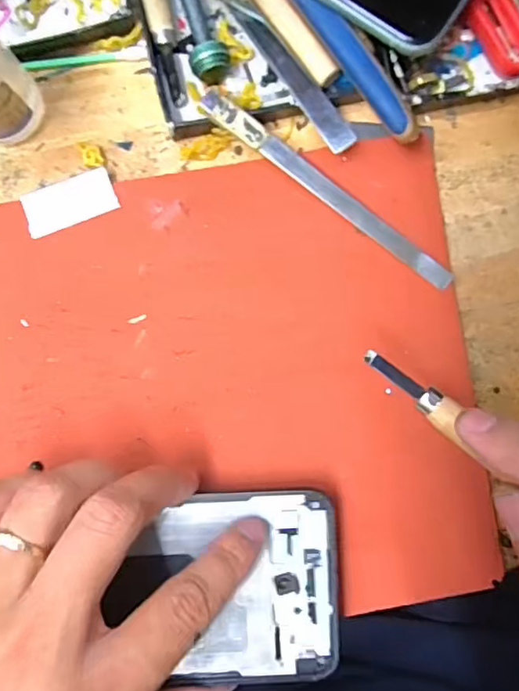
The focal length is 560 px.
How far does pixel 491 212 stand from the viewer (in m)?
0.257

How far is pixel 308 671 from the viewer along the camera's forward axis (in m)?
0.224

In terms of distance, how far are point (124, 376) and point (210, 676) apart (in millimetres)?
128

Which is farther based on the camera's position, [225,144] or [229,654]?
[225,144]

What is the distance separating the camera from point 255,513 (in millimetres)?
229

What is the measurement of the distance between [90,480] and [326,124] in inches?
6.70

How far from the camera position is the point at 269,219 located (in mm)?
247

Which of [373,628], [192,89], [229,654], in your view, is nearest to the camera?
[229,654]

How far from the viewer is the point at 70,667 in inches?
6.51

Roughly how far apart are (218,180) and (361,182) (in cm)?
6.3

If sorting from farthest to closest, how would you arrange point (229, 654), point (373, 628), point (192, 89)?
point (373, 628) → point (192, 89) → point (229, 654)

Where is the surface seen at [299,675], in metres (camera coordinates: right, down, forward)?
(0.016, 0.135, 0.225)

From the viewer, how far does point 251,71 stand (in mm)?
251

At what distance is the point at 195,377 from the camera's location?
246mm

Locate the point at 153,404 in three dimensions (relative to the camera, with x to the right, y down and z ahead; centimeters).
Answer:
(-4.6, 2.6, 24.5)

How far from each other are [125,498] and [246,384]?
0.263 ft

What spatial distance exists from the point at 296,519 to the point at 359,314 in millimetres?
93

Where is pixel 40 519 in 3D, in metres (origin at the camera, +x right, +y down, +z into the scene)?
(-0.073, 0.058, 0.184)

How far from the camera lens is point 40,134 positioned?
9.88 inches

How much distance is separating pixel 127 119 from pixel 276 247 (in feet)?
0.288

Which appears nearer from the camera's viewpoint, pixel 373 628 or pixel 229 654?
pixel 229 654

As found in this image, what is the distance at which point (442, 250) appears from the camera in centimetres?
25.3

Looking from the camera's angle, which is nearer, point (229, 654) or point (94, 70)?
point (229, 654)
